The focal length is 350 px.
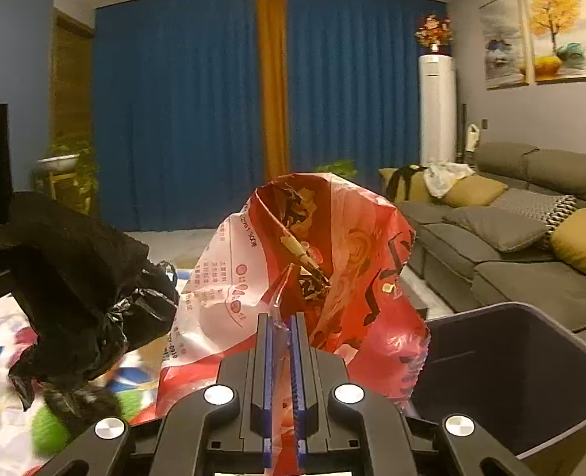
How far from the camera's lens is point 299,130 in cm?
333.1

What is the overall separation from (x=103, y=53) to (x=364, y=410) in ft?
13.052

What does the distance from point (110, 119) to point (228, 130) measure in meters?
1.248

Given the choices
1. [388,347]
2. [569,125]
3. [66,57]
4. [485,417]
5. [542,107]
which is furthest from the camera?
[66,57]

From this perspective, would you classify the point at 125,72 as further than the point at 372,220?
Yes

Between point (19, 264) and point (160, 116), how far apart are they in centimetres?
348.5

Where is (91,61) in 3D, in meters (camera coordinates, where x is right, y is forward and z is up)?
(-2.084, 2.941, 1.848)

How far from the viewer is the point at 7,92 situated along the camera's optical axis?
169.8 cm

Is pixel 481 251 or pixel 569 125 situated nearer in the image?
pixel 481 251

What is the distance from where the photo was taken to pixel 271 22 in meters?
2.997

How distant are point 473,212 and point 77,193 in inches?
102.11

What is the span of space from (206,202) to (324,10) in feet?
7.457

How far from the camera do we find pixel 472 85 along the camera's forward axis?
2885 millimetres

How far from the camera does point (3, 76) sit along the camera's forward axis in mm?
1613

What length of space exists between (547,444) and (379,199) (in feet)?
0.810

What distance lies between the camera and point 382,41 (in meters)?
3.106

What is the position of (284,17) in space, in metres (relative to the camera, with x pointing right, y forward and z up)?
(-0.061, 2.993, 2.148)

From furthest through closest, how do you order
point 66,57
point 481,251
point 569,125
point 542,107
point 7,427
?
point 66,57
point 542,107
point 569,125
point 481,251
point 7,427

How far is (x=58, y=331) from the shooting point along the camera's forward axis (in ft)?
0.460

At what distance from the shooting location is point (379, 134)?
337.9 centimetres

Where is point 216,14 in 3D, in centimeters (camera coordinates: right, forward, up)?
(-72.9, 293.3, 219.8)

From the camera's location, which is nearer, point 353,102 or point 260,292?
point 260,292

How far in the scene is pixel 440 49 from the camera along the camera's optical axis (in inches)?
115.56
